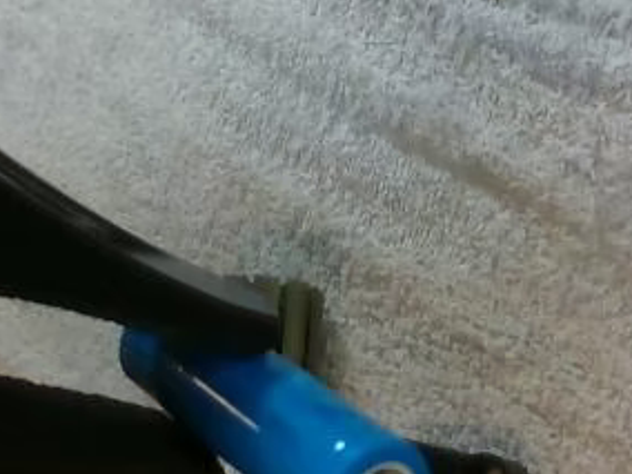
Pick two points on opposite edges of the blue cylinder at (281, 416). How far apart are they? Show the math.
Real size ≈ 1.7 cm
Edge pixels: (237, 469), (313, 379)
Apparent size = sqrt((313 - 237)^2 + (469 - 379)^2) = 118 px
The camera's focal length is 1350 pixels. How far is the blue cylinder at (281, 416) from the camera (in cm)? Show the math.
Distance = focal length * real size / apparent size = 1350 * 1.7 / 118 = 19.4 cm
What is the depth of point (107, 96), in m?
0.516
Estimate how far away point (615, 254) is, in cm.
38.5
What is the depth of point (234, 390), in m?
0.200
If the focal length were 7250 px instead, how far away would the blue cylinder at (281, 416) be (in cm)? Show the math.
Distance = focal length * real size / apparent size = 7250 * 1.7 / 118 = 104.4 cm
